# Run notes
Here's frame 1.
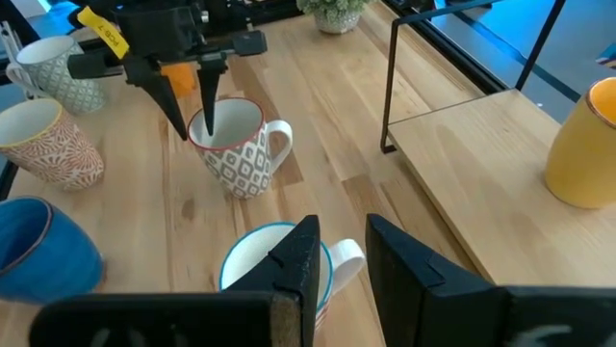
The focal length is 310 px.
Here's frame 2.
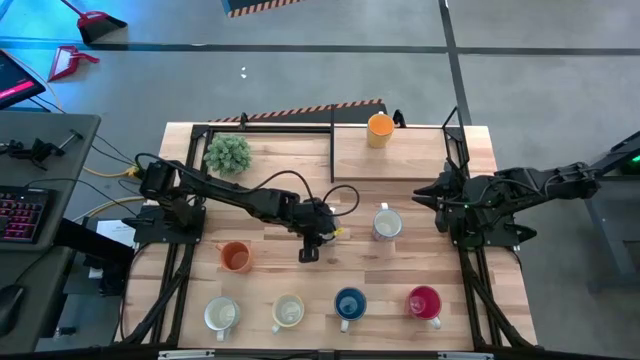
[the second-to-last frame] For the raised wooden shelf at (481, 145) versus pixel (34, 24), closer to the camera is the raised wooden shelf at (481, 145).
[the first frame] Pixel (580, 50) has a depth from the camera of 75.9 inches.
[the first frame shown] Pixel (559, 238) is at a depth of 11.4 inches.
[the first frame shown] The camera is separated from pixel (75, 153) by 15.7 inches.
